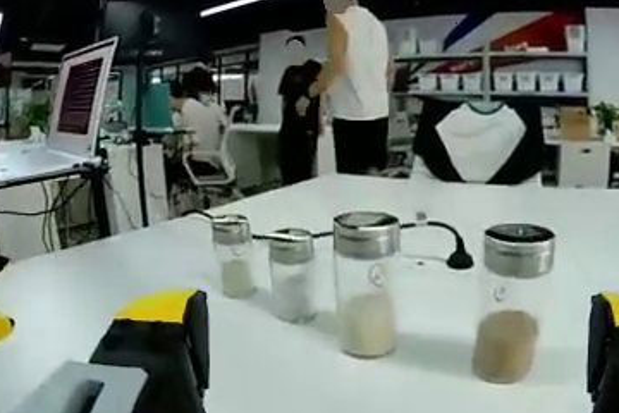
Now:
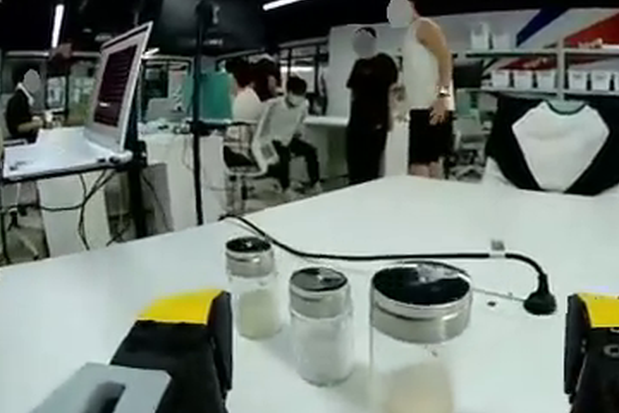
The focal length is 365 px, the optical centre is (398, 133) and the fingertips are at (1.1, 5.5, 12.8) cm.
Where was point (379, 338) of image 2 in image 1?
[340, 273]
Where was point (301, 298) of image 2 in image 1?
[278, 249]
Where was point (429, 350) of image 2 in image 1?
[377, 285]
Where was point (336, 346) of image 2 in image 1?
[304, 289]
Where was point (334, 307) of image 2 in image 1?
[302, 254]
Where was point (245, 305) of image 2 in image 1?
[226, 272]
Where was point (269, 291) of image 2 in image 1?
[244, 261]
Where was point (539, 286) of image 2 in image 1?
[457, 247]
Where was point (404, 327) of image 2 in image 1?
[358, 265]
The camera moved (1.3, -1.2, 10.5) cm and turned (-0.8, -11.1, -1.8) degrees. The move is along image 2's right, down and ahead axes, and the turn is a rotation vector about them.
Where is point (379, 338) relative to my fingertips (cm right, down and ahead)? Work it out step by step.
Same point in image 1: (340, 273)
Lens distortion: too large to triangulate
Estimated depth: about 16.5 cm
Right of the camera: about -1.0 cm
Down from the camera: about 10.4 cm
From the fingertips = (right, down, depth) - fingertips = (-1.0, 10.4, 16.5) - (1.1, 5.5, 12.8) = (-2.1, 4.9, 3.7) cm
Between the fingers? no
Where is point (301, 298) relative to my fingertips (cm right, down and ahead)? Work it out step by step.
Same point in image 1: (278, 249)
Lens distortion: too large to triangulate
Estimated depth: about 22.7 cm
Right of the camera: about -6.7 cm
Down from the camera: about 11.4 cm
From the fingertips = (right, down, depth) - fingertips = (-6.7, 11.4, 22.7) - (1.1, 5.5, 12.8) = (-7.8, 5.9, 9.9) cm
Between the fingers? no
